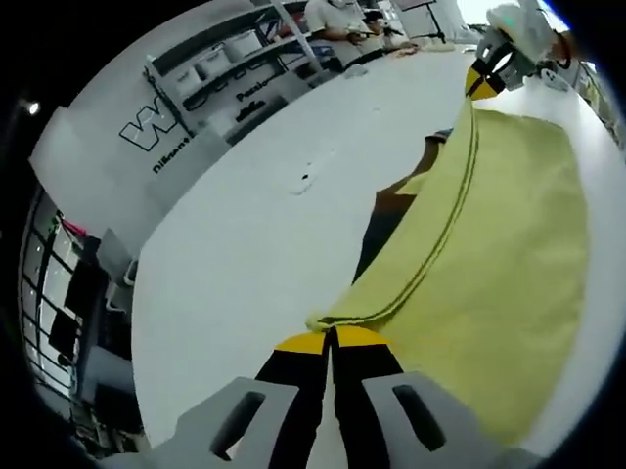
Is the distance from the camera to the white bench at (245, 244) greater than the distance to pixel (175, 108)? No
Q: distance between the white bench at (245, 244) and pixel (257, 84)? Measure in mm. 2729 millimeters
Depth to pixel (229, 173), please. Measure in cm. 50.7 centimeters
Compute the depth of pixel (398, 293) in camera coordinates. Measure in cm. 12.1 centimeters
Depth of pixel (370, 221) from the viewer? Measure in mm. 186 millimeters
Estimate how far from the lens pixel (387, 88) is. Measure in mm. 426 millimeters
